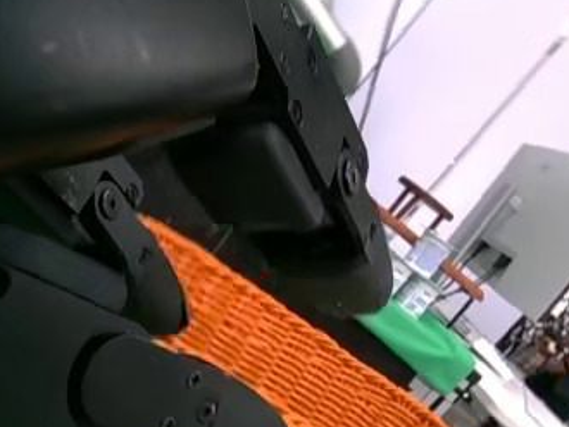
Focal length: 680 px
Q: Please report the distance between the lens and the spot at pixel 285,327. Tell me briefly.
A: Approximately 47 centimeters.
Q: What's the front-to-back distance from the spot at pixel 483,233 to the spot at pixel 426,83, relative to the camera? Tell me briefly.
A: by 54 centimeters
Q: The spot at pixel 447,121 — depth? Tell me briefly.
A: About 219 centimeters from the camera.
Q: Find the distance between the spot at pixel 7,377 and the camera. Tell me briefly.
A: I'd estimate 9 centimeters.
Q: Given the spot at pixel 414,309 and the spot at pixel 531,414, return the one closer to the camera. Tell me briefly.
A: Should be the spot at pixel 414,309.
